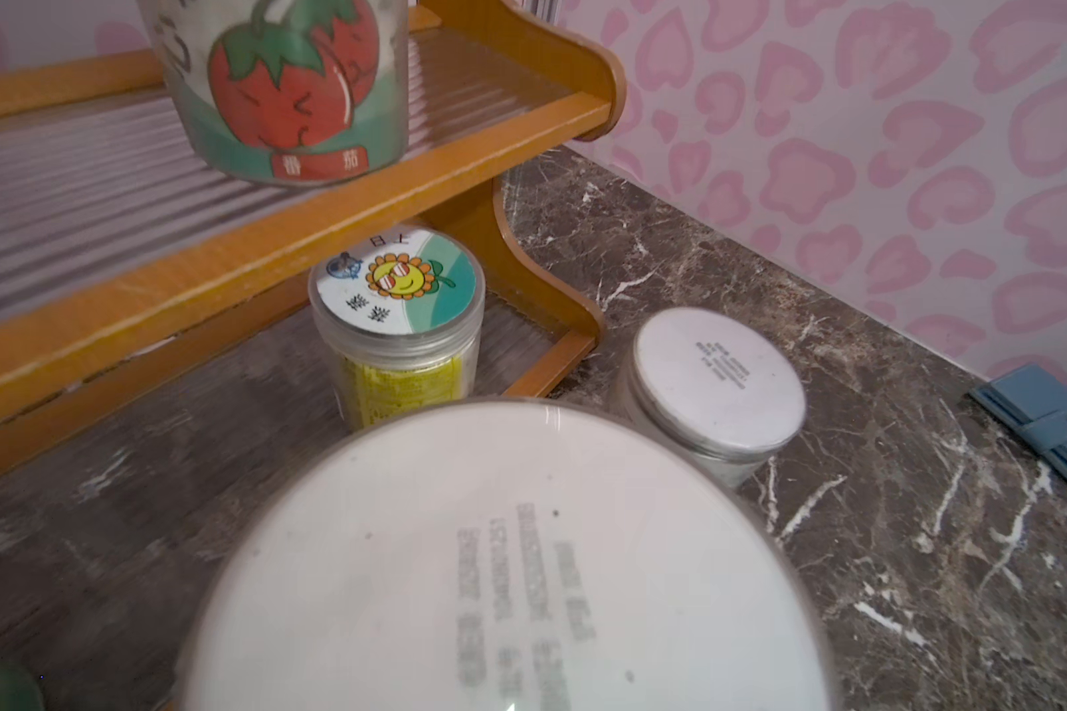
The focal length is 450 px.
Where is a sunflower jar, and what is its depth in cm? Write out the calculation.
Pixel: (396, 294)
Opposite edges: (325, 343), (483, 296)
Size in the image = √((483 - 325)² + (343 - 296)²) = 165 px
Real size ≈ 7.5 cm
Distance = focal length · real size / size in the image = 450 · 7.5 / 165 = 20.5 cm
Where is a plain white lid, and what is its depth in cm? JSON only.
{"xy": [729, 419], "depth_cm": 19.7}
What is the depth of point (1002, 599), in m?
0.280
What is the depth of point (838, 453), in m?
0.331
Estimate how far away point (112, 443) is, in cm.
24.8
